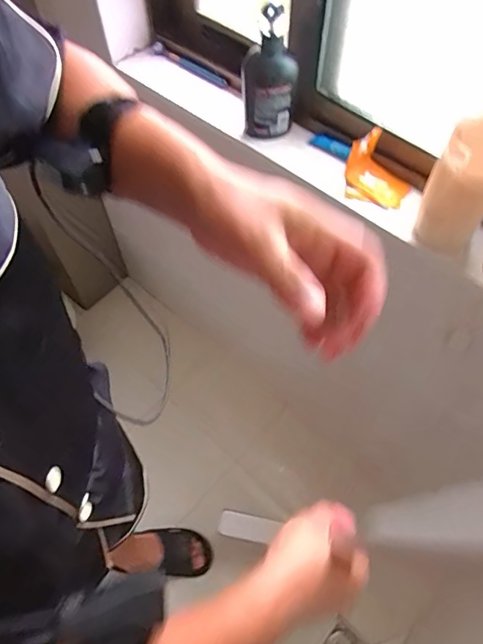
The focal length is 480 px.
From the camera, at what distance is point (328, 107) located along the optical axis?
2.508 ft

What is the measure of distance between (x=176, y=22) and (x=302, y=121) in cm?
36.2

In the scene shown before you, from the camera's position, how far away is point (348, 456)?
129.7 cm

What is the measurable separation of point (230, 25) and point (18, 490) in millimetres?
862

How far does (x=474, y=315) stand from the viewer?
74.5 centimetres

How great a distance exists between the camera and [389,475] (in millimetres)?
1230

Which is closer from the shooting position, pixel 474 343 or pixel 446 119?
pixel 446 119

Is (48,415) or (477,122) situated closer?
(48,415)

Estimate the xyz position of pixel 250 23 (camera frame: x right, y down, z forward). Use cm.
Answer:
(1.7, -53.3, 83.6)

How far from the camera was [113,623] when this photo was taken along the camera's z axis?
1.051 ft

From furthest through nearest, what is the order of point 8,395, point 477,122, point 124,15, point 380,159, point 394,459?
point 394,459
point 124,15
point 380,159
point 477,122
point 8,395

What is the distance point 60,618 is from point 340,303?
0.27m

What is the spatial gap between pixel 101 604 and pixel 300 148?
698 millimetres

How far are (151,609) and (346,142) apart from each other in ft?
2.22

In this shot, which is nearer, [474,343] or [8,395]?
[8,395]

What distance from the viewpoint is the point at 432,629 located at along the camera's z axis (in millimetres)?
1170

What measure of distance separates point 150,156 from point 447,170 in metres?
0.40

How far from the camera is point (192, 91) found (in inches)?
36.40

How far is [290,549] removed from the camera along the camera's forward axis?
1.335 feet

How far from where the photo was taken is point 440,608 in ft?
3.86

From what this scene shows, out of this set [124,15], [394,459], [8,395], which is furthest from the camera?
[394,459]

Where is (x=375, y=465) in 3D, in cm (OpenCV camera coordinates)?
(34.7, 36.8, 125.2)

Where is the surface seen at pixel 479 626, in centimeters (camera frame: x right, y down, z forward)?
(55.4, 70.4, 113.8)
